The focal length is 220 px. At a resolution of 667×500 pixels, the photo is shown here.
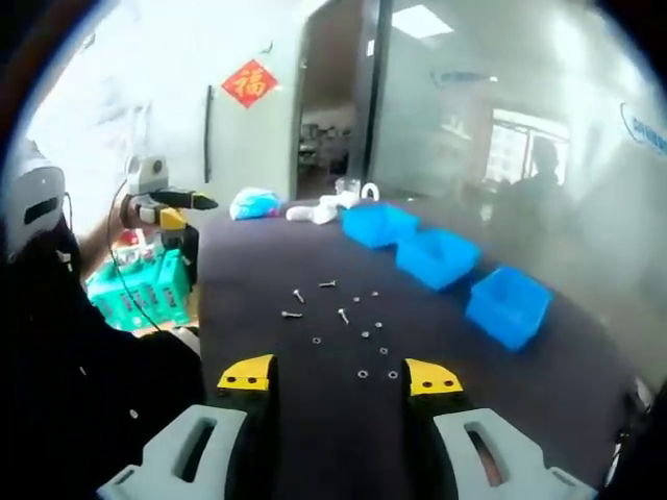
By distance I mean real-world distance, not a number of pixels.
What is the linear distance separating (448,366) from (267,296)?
26.4 centimetres

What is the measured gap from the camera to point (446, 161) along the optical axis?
2.038 feet

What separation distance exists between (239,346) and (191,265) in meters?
1.497

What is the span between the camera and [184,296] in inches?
44.60

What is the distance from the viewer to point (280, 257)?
409mm

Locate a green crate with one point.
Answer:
(145, 292)

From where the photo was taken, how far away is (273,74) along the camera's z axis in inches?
47.24

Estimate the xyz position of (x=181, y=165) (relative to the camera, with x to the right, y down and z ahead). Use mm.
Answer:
(-1260, -715, 1257)

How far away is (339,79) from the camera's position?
1.044 m

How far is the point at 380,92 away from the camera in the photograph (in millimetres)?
747

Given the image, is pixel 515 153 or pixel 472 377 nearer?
pixel 472 377

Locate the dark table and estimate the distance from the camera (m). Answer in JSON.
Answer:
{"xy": [313, 438], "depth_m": 0.144}

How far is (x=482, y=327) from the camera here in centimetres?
27.6

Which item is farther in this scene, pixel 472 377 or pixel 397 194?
pixel 397 194

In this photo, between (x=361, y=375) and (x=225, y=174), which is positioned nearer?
(x=361, y=375)

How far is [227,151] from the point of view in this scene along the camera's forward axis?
1.387 meters

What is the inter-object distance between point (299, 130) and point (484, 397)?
1.868m

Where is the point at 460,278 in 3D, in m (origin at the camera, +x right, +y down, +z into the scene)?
(0.230, 0.042, 0.399)

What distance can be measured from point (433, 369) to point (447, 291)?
0.307 m
